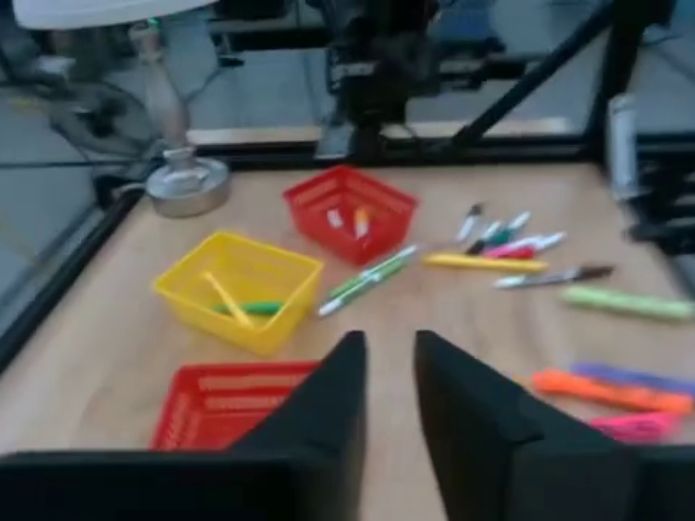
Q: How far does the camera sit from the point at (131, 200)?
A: 74.5 centimetres
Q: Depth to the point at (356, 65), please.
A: 51.9 centimetres
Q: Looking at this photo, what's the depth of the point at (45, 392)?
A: 46.5 centimetres
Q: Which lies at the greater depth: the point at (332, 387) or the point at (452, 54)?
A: The point at (452, 54)
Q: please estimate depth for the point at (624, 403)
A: 40.9 centimetres
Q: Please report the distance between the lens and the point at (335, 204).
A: 68.1 centimetres
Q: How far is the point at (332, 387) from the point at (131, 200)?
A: 76.2 centimetres
